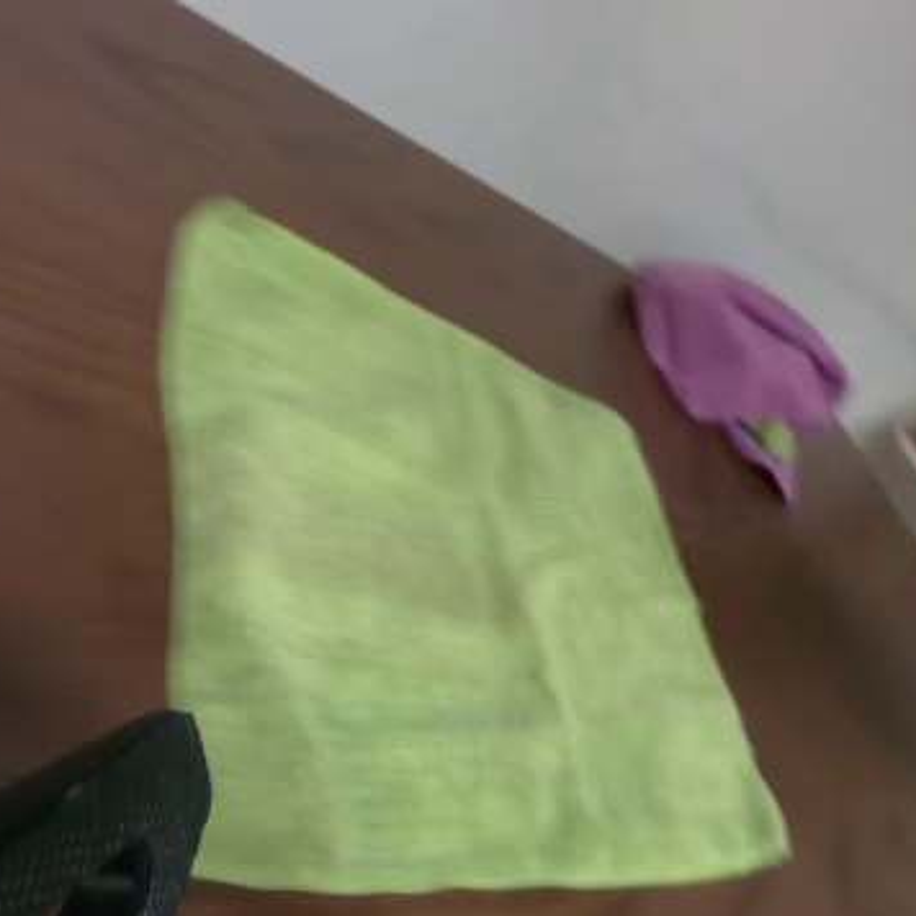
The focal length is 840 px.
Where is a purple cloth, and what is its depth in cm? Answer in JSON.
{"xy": [744, 358], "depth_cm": 68.6}
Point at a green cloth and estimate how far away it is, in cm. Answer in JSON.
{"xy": [448, 683], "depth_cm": 30.8}
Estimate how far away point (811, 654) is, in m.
0.56
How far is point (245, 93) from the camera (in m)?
0.48
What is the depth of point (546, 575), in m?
0.40
